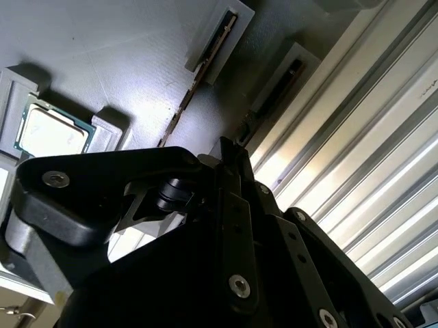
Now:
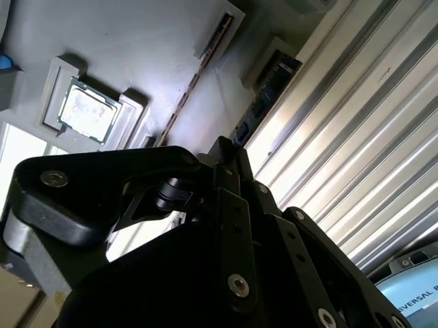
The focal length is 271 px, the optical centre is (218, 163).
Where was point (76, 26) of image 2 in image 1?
[33, 29]
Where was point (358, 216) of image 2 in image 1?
[384, 253]
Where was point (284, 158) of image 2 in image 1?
[298, 189]
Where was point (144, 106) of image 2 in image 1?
[123, 131]
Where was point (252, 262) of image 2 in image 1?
on the gripper
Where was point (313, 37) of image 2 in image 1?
[339, 42]
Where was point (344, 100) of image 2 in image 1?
[374, 121]
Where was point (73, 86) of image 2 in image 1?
[32, 105]
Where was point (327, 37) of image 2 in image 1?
[357, 42]
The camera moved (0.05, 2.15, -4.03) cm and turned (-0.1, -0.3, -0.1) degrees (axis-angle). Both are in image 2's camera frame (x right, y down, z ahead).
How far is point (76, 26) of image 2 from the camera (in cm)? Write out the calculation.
Same point in image 1: (33, 29)
Lens distortion: small
Without the rotation = (33, 29) rotated by (0.1, 0.3, 0.1) degrees = (35, 29)
Disparity in x = 35 - 76 = -41 px
Pixels from centre = 35 - 218 = -183 px
Depth = (focal length * move right - pixels from centre * move ahead) / disparity = (271 * 0.05 - (-183) * (-4.03)) / (-41) = (13.55 - 737.49) / (-41) = -723.94 / (-41) = 17.7 cm
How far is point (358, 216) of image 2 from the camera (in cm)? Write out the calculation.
Same point in image 1: (384, 253)
Lens distortion: small
Without the rotation = (384, 253) rotated by (0.1, 0.3, 0.1) degrees = (386, 253)
Disparity in y = 253 - 216 = 37 px
Pixels from centre = 253 - 163 = 90 px
Depth = (focal length * move down - pixels from centre * move ahead) / disparity = (271 * 2.15 - 90 * (-4.03)) / 37 = (582.65 - (-362.7)) / 37 = 945.35 / 37 = 25.6 cm
